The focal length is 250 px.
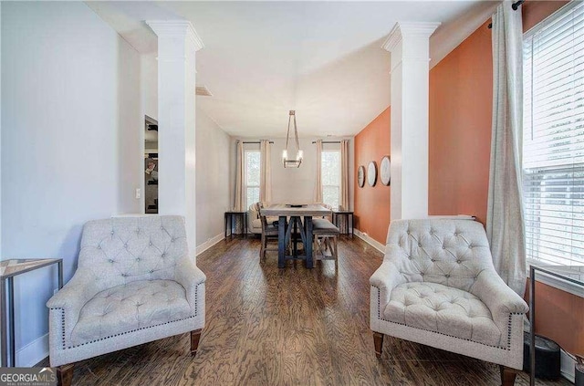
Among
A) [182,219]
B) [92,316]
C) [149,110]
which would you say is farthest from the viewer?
[149,110]

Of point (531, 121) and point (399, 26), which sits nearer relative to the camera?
point (531, 121)

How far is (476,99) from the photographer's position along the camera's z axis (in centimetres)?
228

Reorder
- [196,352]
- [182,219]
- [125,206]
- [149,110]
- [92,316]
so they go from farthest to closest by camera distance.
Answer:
1. [149,110]
2. [125,206]
3. [182,219]
4. [196,352]
5. [92,316]

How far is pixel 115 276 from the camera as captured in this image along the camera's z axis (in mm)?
1829

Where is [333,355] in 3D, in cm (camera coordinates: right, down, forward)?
(28, 111, 172)

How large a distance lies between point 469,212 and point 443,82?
58.0 inches

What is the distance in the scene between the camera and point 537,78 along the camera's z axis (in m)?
1.78

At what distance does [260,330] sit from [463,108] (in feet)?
9.04

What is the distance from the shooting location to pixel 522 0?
1788mm

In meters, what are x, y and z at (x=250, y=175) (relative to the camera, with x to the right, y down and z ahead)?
(-1.12, -0.47, 6.77)

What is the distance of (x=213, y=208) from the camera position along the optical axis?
17.7 feet

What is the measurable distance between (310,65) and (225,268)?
2.94 m

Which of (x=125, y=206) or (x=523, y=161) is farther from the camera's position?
(x=125, y=206)

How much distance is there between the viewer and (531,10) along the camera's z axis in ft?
5.89

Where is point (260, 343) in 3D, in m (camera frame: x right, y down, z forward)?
(-0.23, 1.10, 1.84)

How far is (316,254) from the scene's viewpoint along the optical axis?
13.7 ft

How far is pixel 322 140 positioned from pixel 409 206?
4716 millimetres

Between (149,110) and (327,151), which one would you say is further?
(327,151)

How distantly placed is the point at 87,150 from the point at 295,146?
5194 mm

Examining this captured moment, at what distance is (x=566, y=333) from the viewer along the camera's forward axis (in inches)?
62.0

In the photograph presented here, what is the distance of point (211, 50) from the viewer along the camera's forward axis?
2637 mm

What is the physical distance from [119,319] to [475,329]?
2003 millimetres
